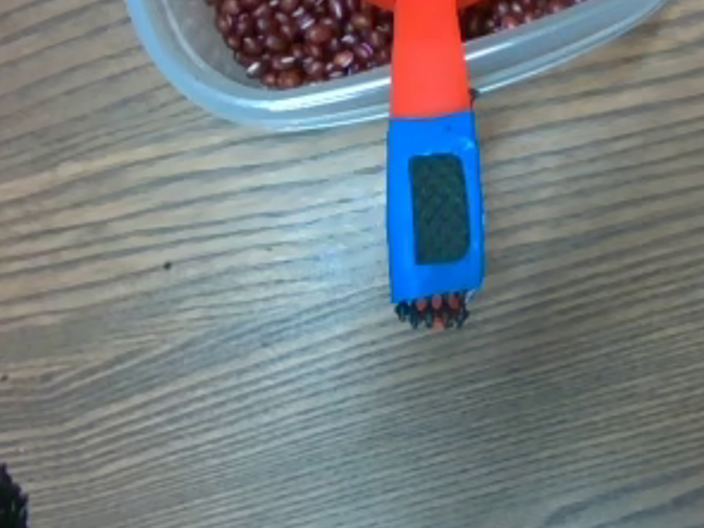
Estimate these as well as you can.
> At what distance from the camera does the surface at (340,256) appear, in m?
0.280m.
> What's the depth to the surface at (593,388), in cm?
27.2cm.
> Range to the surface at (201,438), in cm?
29.2cm.
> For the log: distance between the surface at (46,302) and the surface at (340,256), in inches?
4.4in.
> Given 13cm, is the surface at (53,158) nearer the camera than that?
No.
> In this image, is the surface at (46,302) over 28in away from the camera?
No.
